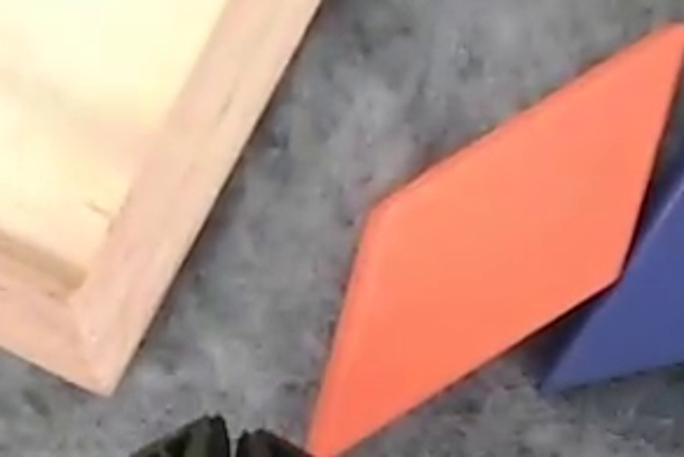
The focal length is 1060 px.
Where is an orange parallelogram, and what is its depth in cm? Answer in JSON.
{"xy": [514, 228], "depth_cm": 14.2}
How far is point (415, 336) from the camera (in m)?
0.14
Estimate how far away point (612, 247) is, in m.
0.14
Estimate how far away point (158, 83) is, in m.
0.14
